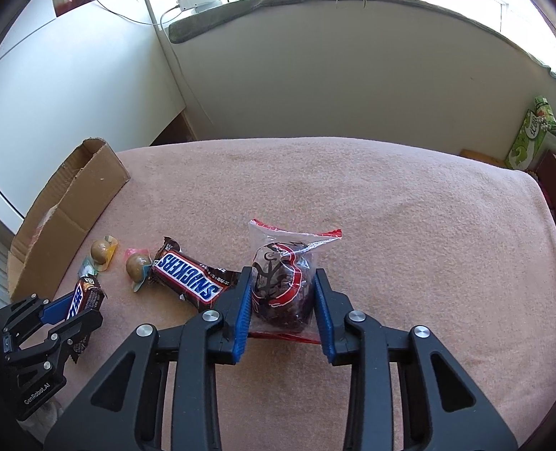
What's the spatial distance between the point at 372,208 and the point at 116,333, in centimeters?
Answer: 23.6
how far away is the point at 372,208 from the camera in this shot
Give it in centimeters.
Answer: 15.7
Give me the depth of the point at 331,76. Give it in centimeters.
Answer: 46.7
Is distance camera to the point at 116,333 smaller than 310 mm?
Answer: Yes
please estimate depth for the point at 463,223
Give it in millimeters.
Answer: 133
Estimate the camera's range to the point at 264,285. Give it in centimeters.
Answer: 9.5
